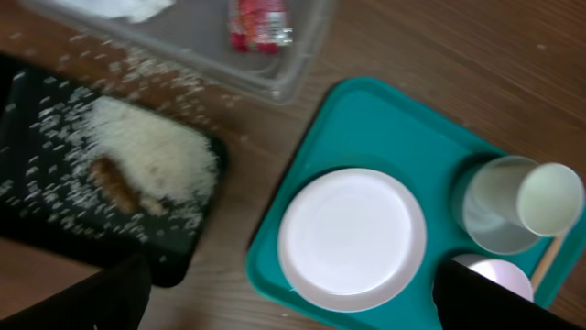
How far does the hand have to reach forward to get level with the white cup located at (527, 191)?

19.5 cm

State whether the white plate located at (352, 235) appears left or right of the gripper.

Right

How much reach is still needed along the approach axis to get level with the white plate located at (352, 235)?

23.8 cm

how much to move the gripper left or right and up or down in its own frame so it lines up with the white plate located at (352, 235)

Right 7.7 cm and down 17.9 cm

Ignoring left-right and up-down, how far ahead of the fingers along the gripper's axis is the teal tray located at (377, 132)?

28.7 cm

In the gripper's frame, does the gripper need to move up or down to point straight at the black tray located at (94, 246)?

Down

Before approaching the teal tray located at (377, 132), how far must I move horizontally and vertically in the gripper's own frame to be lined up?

Right 10.6 cm and down 5.6 cm

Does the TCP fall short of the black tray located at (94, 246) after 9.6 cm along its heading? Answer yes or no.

Yes

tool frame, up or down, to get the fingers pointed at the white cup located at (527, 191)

Down

